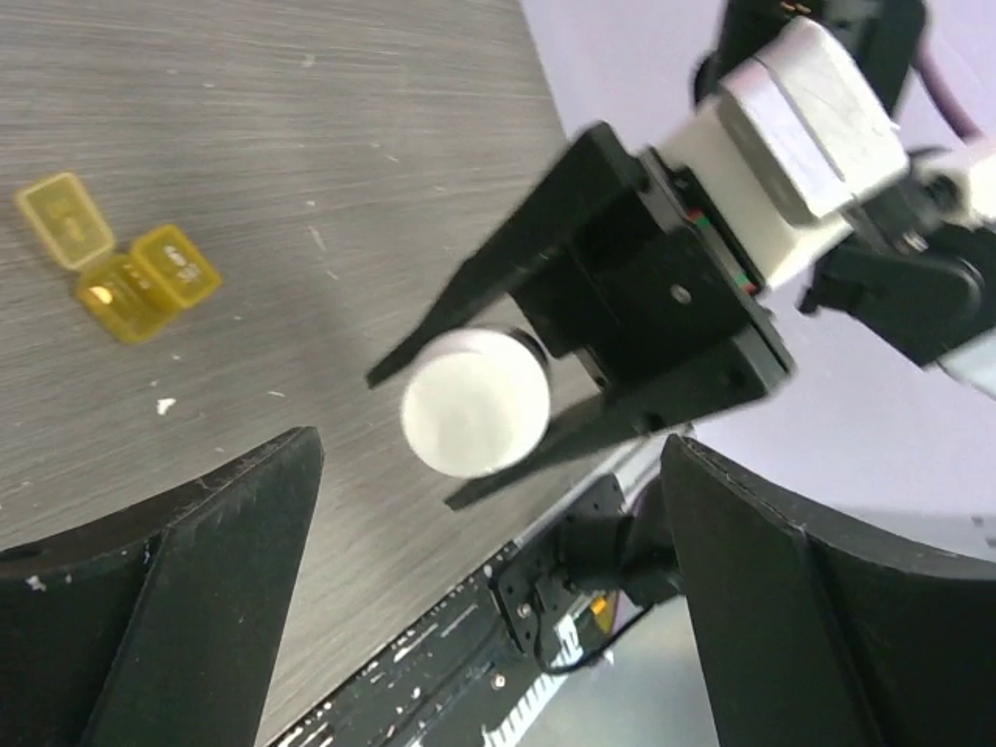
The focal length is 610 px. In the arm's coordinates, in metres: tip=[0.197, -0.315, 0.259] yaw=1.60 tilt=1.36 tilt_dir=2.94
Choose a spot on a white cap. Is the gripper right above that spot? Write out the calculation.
White cap: at (475, 403)
Going straight down, the gripper lands at: (136, 524)
Gap right in the picture ≈ 0.019 m
Gap up in the picture ≈ 0.020 m
Picture right, in the arm's axes = (cos(yaw), sin(yaw)) = (cos(1.60), sin(1.60)) = (-0.029, 1.000)
Picture up, in the arm's axes = (-sin(yaw), cos(yaw)) = (-1.000, -0.029)
Move = gap right × picture right + gap up × picture up = 0.019 × (-0.029, 1.000) + 0.020 × (-1.000, -0.029) = (-0.021, 0.018) m
New position = tip + move = (0.197, -0.315) + (-0.021, 0.018) = (0.176, -0.297) m
Distance to move = √((-0.021)² + 0.018²) = 0.028 m
Lined up (within 0.02 m)? 0.028 ≥ 0.02, so no
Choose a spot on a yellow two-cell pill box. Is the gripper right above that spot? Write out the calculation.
Yellow two-cell pill box: at (56, 206)
Going straight down, the gripper lands at: (136, 524)
Gap right in the picture ≈ -0.073 m
Gap up in the picture ≈ 0.132 m
Picture right, in the arm's axes = (cos(yaw), sin(yaw)) = (cos(1.60), sin(1.60)) = (-0.029, 1.000)
Picture up, in the arm's axes = (-sin(yaw), cos(yaw)) = (-1.000, -0.029)
Move = gap right × picture right + gap up × picture up = -0.073 × (-0.029, 1.000) + 0.132 × (-1.000, -0.029) = (-0.130, -0.077) m
New position = tip + move = (0.197, -0.315) + (-0.130, -0.077) = (0.067, -0.392) m
Distance to move = √((-0.130)² + (-0.077)²) = 0.151 m
Lined up (within 0.02 m)? 0.151 ≥ 0.02, so no
